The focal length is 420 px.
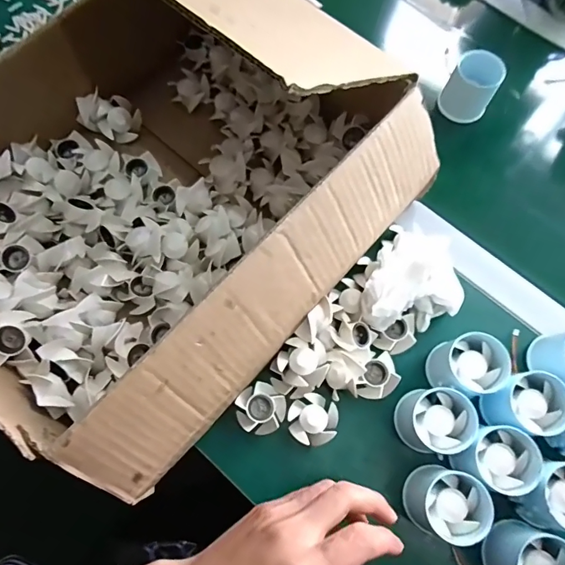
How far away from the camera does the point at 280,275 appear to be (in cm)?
32.1

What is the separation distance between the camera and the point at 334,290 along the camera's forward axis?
41.1 cm

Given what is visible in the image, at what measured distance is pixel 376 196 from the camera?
1.197ft

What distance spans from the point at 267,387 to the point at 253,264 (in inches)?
5.16

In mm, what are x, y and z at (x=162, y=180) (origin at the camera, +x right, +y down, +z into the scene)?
(-126, -106, 446)

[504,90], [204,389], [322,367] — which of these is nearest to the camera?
[204,389]

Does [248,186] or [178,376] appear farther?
[248,186]

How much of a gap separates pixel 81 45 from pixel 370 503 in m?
0.465

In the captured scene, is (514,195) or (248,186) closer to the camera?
(248,186)

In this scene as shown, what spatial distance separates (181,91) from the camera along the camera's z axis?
471 mm

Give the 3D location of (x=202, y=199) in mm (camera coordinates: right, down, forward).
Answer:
(-78, -80, 413)

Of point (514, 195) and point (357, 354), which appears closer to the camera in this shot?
point (357, 354)

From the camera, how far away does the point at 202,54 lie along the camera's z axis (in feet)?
1.650

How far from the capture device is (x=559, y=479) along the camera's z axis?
1.109 ft

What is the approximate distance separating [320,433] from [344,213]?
0.616 ft

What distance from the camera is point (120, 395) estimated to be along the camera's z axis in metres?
0.272

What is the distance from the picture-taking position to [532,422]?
34.8 cm

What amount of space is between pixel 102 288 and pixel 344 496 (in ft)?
0.870

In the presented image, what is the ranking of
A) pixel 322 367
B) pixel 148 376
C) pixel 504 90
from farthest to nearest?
pixel 504 90 > pixel 322 367 > pixel 148 376

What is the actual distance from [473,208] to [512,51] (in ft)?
0.844

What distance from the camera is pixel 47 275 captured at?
1.233 feet

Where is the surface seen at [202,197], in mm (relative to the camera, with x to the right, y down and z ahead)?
(-78, -82, 413)

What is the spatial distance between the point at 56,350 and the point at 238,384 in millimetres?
150
